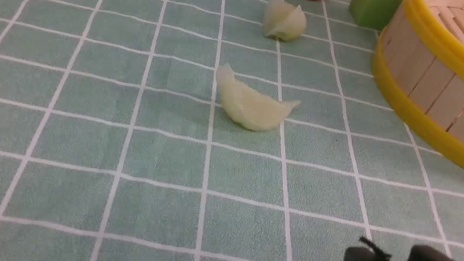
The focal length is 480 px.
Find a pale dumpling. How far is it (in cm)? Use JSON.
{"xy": [285, 17], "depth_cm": 40.0}
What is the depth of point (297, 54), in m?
0.40
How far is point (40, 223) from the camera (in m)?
0.24
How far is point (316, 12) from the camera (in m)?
0.46
